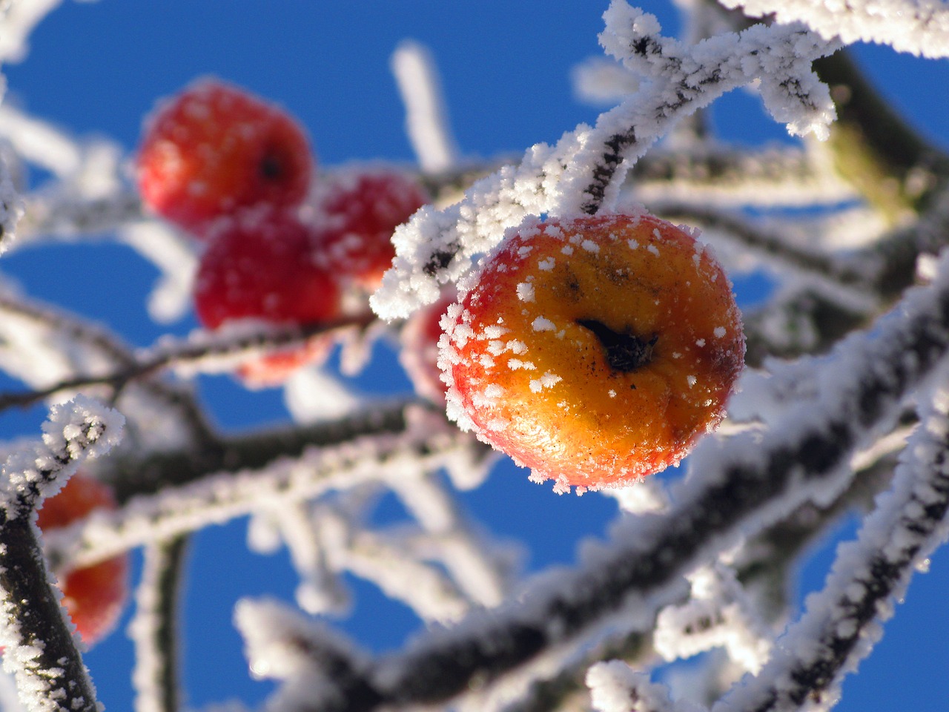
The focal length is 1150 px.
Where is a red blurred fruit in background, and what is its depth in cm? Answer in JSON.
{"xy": [221, 155], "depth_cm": 30.3}
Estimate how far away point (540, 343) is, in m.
0.173
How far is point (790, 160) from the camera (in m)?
0.365
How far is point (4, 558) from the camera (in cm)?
17.6
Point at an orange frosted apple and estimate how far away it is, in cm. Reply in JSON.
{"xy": [593, 348], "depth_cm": 17.4}
